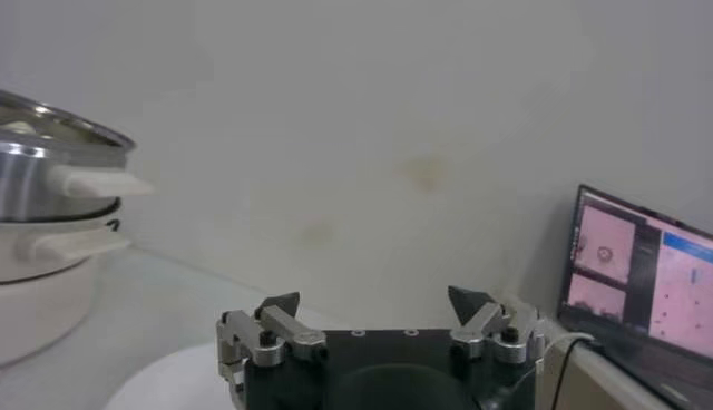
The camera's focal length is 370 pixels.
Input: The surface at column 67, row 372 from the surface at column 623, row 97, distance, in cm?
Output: 93.6cm
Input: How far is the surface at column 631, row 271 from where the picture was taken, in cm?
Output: 65.8cm
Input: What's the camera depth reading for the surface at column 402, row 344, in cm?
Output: 15.7cm
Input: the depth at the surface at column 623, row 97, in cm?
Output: 69.1cm
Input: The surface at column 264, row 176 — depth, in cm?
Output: 67.1cm
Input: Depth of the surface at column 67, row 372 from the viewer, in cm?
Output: 35.7cm
